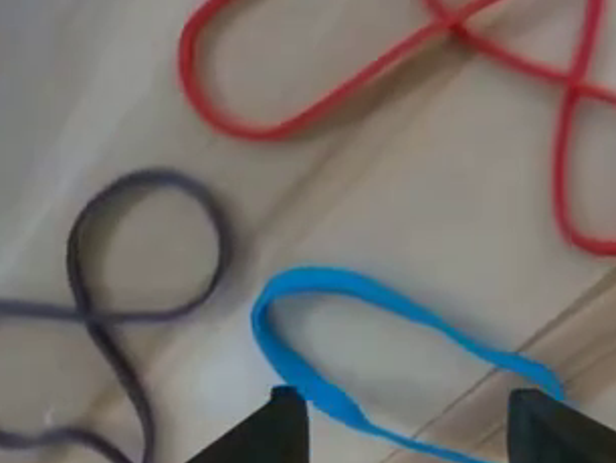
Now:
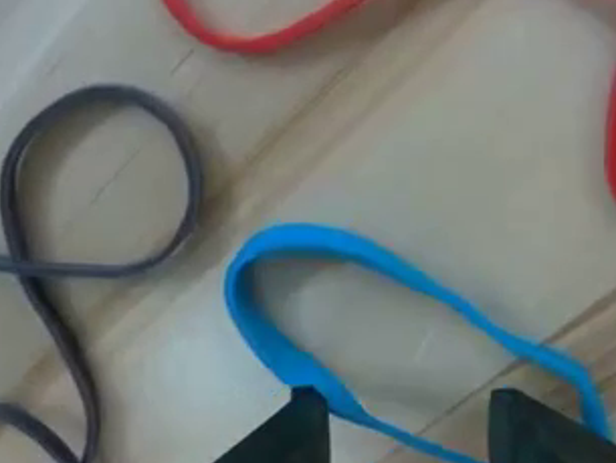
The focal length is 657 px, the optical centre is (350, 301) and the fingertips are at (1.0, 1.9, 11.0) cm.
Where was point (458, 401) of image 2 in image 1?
[448, 406]
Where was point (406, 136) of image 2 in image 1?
[389, 195]
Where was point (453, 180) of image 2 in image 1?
[429, 227]
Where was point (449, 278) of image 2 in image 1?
[430, 304]
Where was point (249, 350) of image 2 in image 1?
[273, 371]
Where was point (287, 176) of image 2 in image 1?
[296, 232]
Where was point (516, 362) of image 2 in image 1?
[493, 370]
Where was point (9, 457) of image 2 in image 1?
out of view
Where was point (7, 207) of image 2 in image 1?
[72, 269]
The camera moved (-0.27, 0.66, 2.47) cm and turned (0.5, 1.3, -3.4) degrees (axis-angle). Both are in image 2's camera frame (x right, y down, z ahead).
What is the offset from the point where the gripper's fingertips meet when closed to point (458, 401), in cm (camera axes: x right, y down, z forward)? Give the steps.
Same point in image 1: (448, 406)
Lens distortion: small
With the camera's turn undone = (448, 406) rotated by (-0.5, -1.3, 3.4) degrees = (426, 417)
Parallax in x = 426 - 458 = -32 px
Pixels from centre = 426 - 350 = 76 px
Depth = (focal length * move right - pixels from centre * move ahead) / parallax = (657 * (-0.27) - 76 * 2.47) / (-32) = (-177.39 - 187.72) / (-32) = -365.11 / (-32) = 11.4 cm
Right of the camera = (x - centre x) * depth / focal length = (458 - 350) * 11.4 / 657 = 1.9 cm
Down from the camera = (y - centre y) * depth / focal length = (401 - 301) * 11.4 / 657 = 1.7 cm
From the fingertips = (right, down, depth) - fingertips = (1.9, 1.7, 11.4) - (1.0, 1.9, 11.0) = (0.9, -0.2, 0.4) cm
Would the fingertips close on that exact spot? yes
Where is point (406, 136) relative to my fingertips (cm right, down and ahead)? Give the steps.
Same point in image 1: (389, 195)
Lens distortion: small
With the camera's turn undone = (389, 195) rotated by (-0.5, -1.3, 3.4) degrees = (380, 203)
Parallax in y = 203 - 136 = 67 px
Pixels from centre = 203 - 301 = -98 px
Depth = (focal length * move down - pixels from centre * move ahead) / parallax = (657 * 0.66 - (-98) * 2.47) / 67 = (433.62 - (-242.06)) / 67 = 675.68 / 67 = 10.1 cm
Right of the camera = (x - centre x) * depth / focal length = (406 - 350) * 10.1 / 657 = 0.9 cm
Down from the camera = (y - centre y) * depth / focal length = (136 - 301) * 10.1 / 657 = -2.5 cm
From the fingertips = (right, down, depth) - fingertips = (0.9, -2.5, 10.1) - (1.0, 1.9, 11.0) = (-0.1, -4.4, -0.9) cm
Would the fingertips close on that exact spot? no
